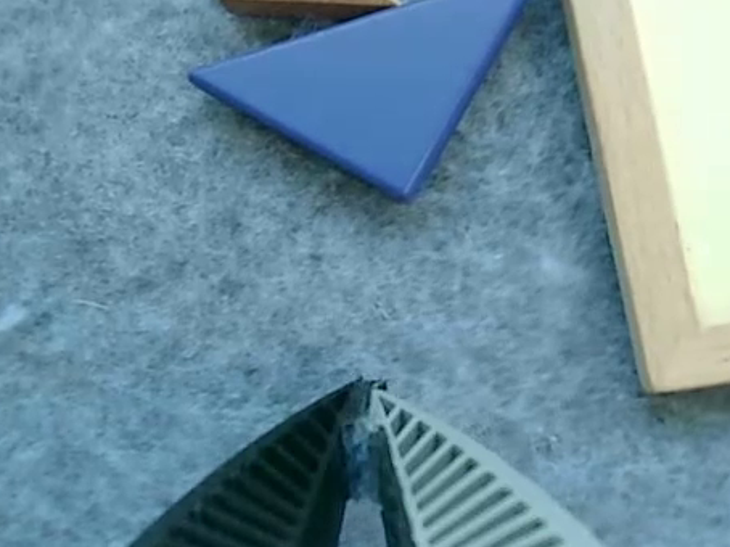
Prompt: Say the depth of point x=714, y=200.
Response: 12 cm.

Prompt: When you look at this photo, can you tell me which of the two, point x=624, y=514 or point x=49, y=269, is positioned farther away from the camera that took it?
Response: Point x=49, y=269.

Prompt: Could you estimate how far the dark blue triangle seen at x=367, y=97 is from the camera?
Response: 13 cm.

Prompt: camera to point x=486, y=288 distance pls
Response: 13 cm.

